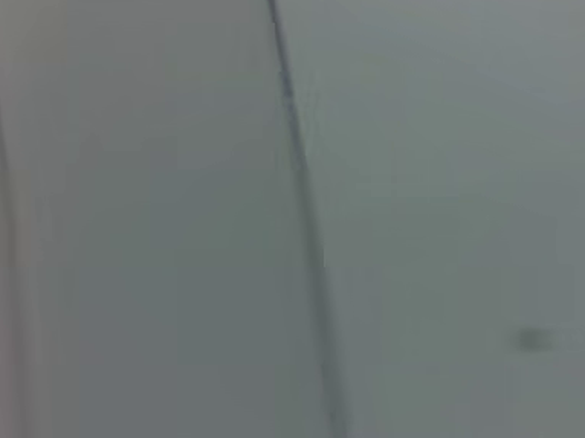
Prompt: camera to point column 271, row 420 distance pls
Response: ~0.809m

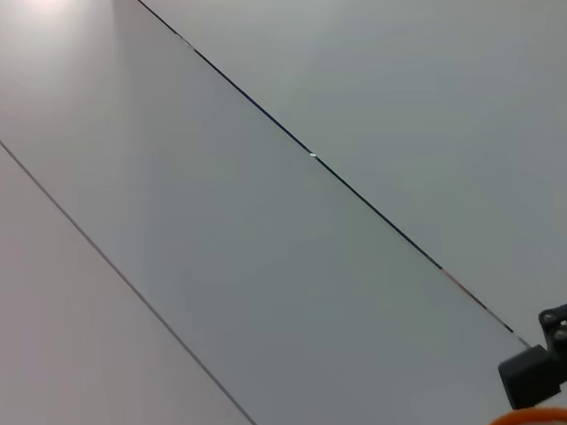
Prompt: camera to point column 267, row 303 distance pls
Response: ~0.754m

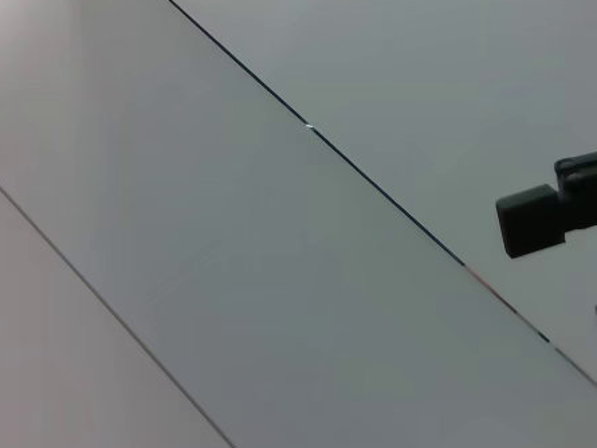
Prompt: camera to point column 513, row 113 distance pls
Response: ~0.854m

